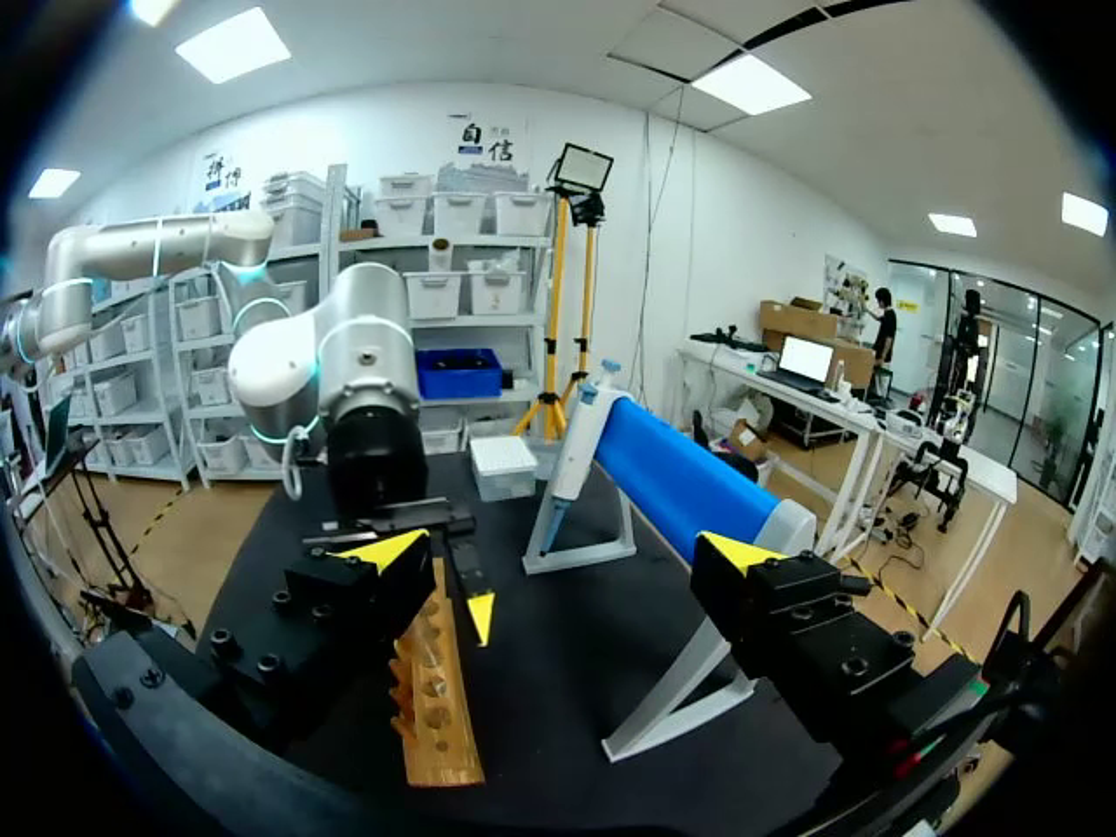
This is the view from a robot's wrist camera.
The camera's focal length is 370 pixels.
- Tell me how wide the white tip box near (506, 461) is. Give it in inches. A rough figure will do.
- 5 inches
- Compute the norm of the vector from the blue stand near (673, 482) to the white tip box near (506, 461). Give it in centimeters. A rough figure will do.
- 44 centimeters
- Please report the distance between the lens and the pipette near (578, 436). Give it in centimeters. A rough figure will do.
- 35 centimeters
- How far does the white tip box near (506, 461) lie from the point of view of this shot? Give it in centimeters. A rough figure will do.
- 64 centimeters
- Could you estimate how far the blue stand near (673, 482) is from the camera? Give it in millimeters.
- 250 millimeters
